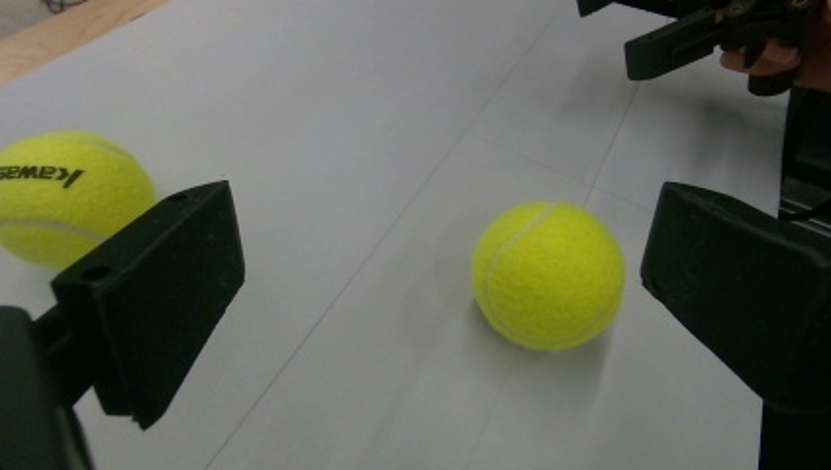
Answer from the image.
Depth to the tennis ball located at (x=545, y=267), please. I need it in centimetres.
Maybe 16.7 cm.
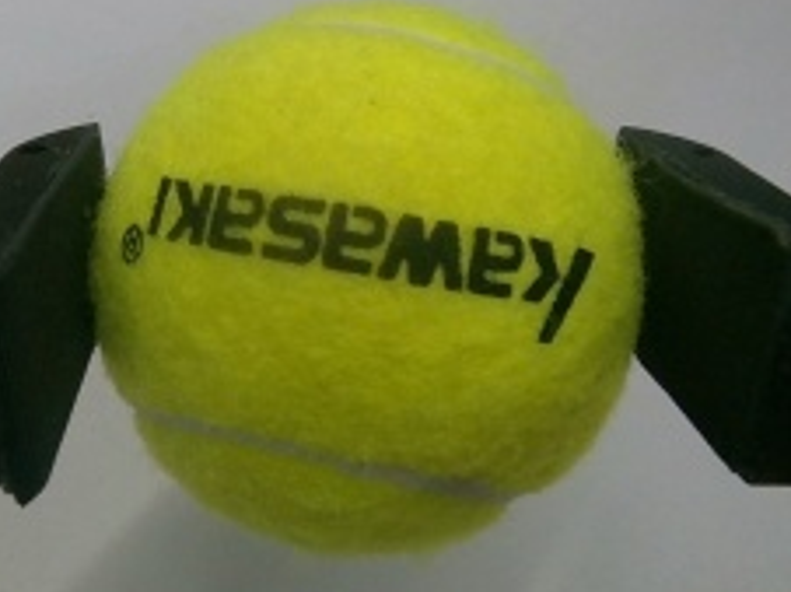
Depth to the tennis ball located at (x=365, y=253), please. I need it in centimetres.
Maybe 8.1 cm.
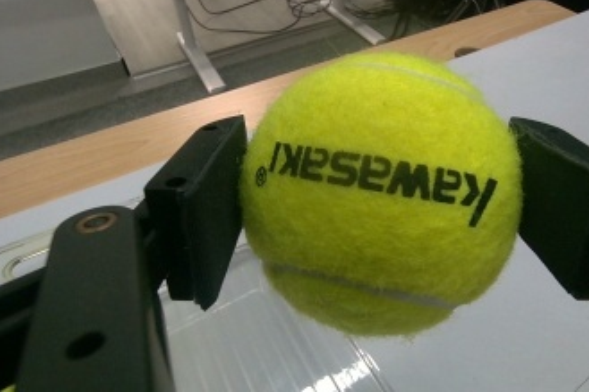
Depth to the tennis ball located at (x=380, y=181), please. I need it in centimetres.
Maybe 8.1 cm.
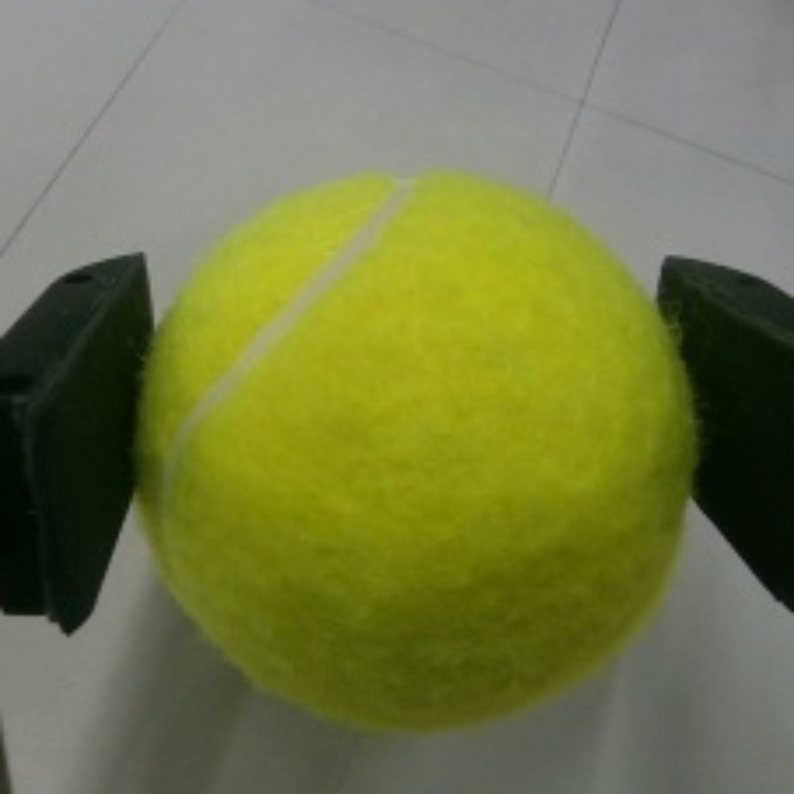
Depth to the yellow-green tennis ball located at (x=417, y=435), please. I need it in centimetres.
Maybe 7.7 cm.
